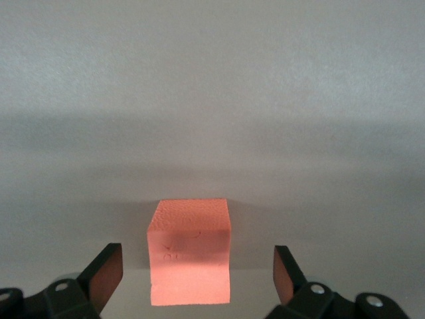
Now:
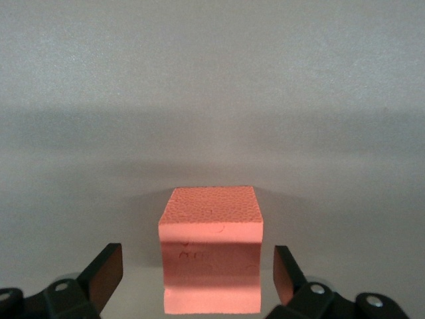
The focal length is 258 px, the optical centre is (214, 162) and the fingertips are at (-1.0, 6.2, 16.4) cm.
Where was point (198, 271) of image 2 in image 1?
[179, 270]
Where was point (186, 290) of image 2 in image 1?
[169, 285]
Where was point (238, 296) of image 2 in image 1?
[211, 290]
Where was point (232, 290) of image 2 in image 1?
[207, 285]
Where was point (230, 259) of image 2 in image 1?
[205, 259]
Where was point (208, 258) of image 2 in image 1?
[187, 258]
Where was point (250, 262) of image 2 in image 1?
[221, 262]
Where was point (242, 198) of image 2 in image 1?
[216, 209]
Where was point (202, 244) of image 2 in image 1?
[182, 247]
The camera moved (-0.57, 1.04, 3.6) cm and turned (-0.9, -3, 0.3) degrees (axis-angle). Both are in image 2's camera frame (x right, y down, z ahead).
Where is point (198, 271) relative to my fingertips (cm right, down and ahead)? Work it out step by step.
Same point in image 1: (179, 270)
Lens distortion: small
With the camera's turn undone = (179, 270) rotated by (0.9, 3, -0.3) degrees = (193, 265)
Disparity in y = 265 - 271 = -6 px, too small to triangulate
Depth: about 14.9 cm
Right of the camera = (x - centre x) * depth / focal length = (198 - 214) * 14.9 / 258 = -0.9 cm
Down from the camera = (y - centre y) * depth / focal length = (271 - 162) * 14.9 / 258 = 6.3 cm
Offset = (right, down, depth) - fingertips = (-0.9, 6.3, 14.9) - (-1.0, 6.2, 16.4) = (0.1, 0.1, -1.5) cm
Between the fingers? yes
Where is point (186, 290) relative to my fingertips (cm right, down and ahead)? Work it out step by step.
Same point in image 1: (169, 285)
Lens distortion: small, but the shift is too small to rely on once the turn is undone
Depth: about 15.2 cm
Right of the camera = (x - centre x) * depth / focal length = (186 - 214) * 15.2 / 258 = -1.6 cm
Down from the camera = (y - centre y) * depth / focal length = (290 - 162) * 15.2 / 258 = 7.5 cm
Offset = (right, down, depth) - fingertips = (-1.6, 7.5, 15.2) - (-1.0, 6.2, 16.4) = (-0.6, 1.3, -1.2) cm
Between the fingers? maybe
